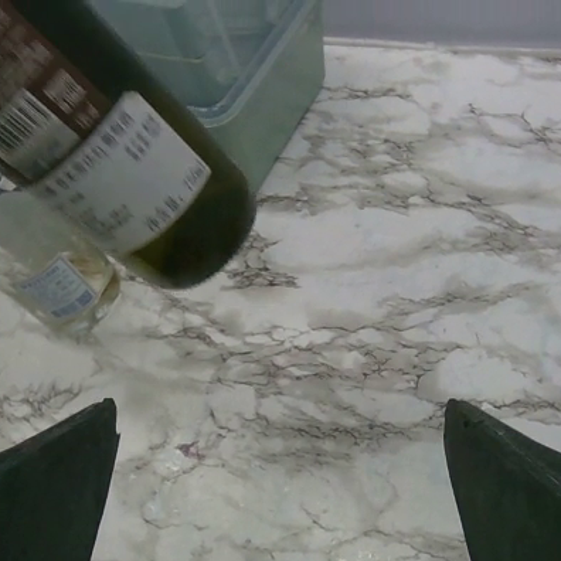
Is the bottle at column 30, row 81 left or right of the robot hand? Use a full sentence. In the photo, the bottle at column 30, row 81 is found to the left of the gripper.
Is the bare marble left or right of the robot hand? Use a full sentence. In the photo, the bare marble is found to the right of the gripper.
Along the approach direction, how far is the bottle at column 30, row 81 past the fingertips? Use a full sentence. Counting only the direction the gripper points, the bottle at column 30, row 81 is ahead of the jaw tips by 10.8 centimetres.
Say the depth of the bare marble. Answer in a sentence. The distance between the camera and the bare marble comes out to 47.9 centimetres.
